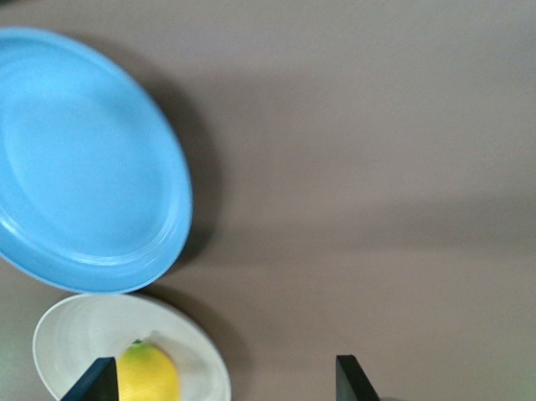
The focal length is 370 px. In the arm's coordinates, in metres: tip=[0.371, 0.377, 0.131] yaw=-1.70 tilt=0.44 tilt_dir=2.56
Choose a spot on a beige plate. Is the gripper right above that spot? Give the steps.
Beige plate: pixel (194, 363)
Going straight down, the gripper lands at: (271, 220)
Error right in the picture ≈ -0.067 m
Error up in the picture ≈ -0.150 m
Picture right, in the arm's axes = (cos(yaw), sin(yaw)) = (cos(-1.70), sin(-1.70)) = (-0.129, -0.992)
Picture up, in the arm's axes = (-sin(yaw), cos(yaw)) = (0.992, -0.129)
Move = error right * picture right + error up * picture up = -0.067 * (-0.129, -0.992) + (-0.150) * (0.992, -0.129) = (-0.140, 0.086) m
Target = tip + move = (0.371, 0.377) + (-0.140, 0.086) = (0.231, 0.463) m
Length of the move = sqrt((-0.140)^2 + 0.086^2) = 0.164 m
Lined up (within 0.02 m)? 0.164 >= 0.02, so no
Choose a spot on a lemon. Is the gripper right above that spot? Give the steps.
Lemon: pixel (146, 389)
Going straight down, the gripper lands at: (271, 220)
Error right in the picture ≈ -0.098 m
Error up in the picture ≈ -0.146 m
Picture right, in the arm's axes = (cos(yaw), sin(yaw)) = (cos(-1.70), sin(-1.70)) = (-0.129, -0.992)
Picture up, in the arm's axes = (-sin(yaw), cos(yaw)) = (0.992, -0.129)
Move = error right * picture right + error up * picture up = -0.098 * (-0.129, -0.992) + (-0.146) * (0.992, -0.129) = (-0.132, 0.116) m
Target = tip + move = (0.371, 0.377) + (-0.132, 0.116) = (0.239, 0.493) m
Length of the move = sqrt((-0.132)^2 + 0.116^2) = 0.176 m
Lined up (within 0.02 m)? 0.176 >= 0.02, so no
